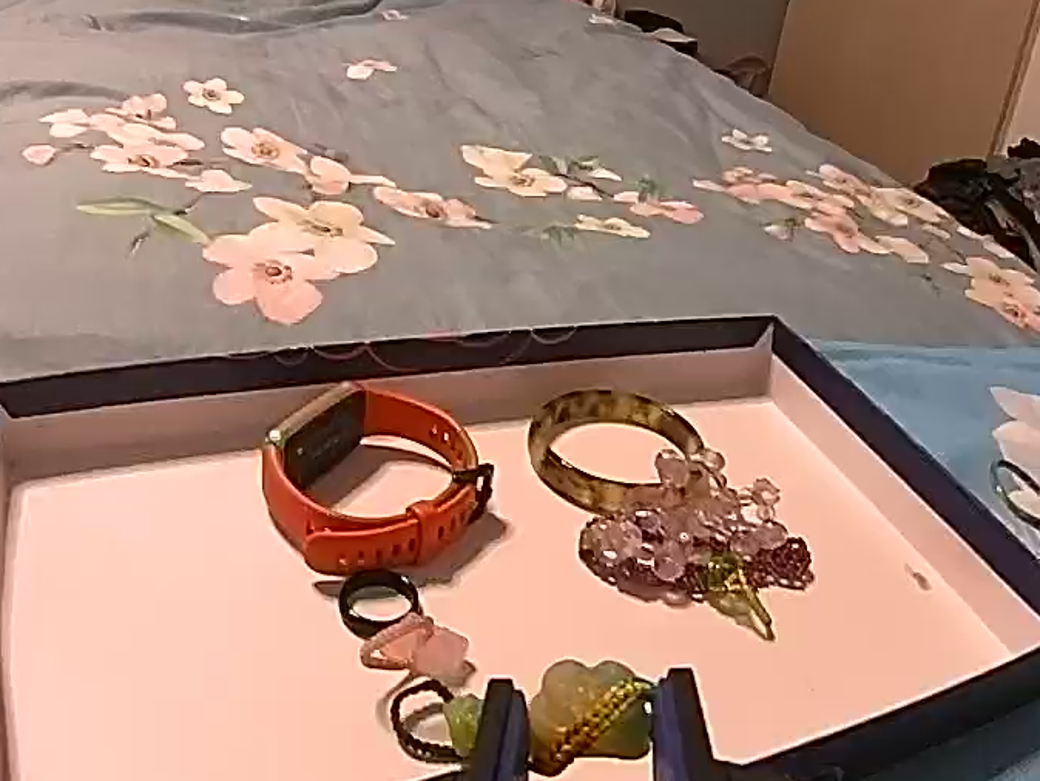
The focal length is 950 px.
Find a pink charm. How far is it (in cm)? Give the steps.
Position in the image: (415, 645)
Edges: (374, 634), (469, 659)
Apparent size = √((469 - 374)² + (659 - 634)²) = 98 px
Actual size ≈ 2.6 cm
Distance = focal length · actual size / apparent size = 950 · 2.6 / 98 = 25.2 cm
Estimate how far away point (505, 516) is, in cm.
29.8
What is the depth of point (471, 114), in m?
0.99
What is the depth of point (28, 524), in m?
0.25
